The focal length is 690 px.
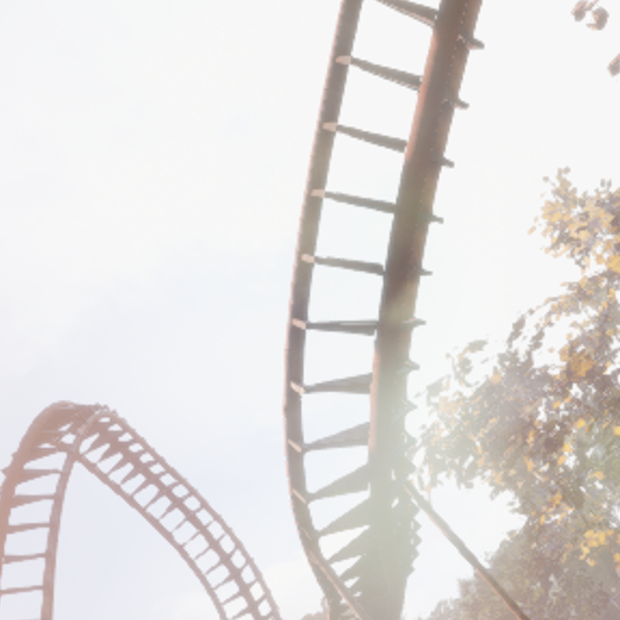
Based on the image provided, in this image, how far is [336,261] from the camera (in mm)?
10123

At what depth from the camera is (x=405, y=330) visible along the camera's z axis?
1158 centimetres

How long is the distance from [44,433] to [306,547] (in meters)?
15.0

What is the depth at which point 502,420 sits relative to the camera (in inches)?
1885

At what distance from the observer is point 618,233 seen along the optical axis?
60000mm

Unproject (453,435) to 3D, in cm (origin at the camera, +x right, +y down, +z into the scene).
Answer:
(1111, 965, 5094)

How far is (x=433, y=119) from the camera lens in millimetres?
9776

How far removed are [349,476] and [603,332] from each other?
47.1m

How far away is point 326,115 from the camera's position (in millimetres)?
10062

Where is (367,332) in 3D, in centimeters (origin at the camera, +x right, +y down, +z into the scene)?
(92, 35, 1031)

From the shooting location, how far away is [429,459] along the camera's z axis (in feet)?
164

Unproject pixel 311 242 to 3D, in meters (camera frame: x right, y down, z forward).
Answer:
(0.12, -0.97, 10.35)

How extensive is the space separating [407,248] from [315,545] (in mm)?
5774

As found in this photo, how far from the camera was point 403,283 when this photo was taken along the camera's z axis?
1010cm

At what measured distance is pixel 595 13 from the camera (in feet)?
176
